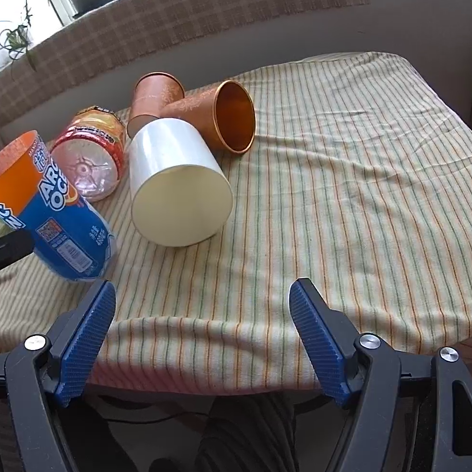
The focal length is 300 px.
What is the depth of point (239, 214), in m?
0.240
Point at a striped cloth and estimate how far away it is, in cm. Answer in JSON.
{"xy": [365, 189], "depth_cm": 20.5}
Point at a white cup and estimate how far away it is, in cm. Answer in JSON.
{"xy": [182, 200], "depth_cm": 20.5}
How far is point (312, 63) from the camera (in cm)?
37.8
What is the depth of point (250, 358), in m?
0.155
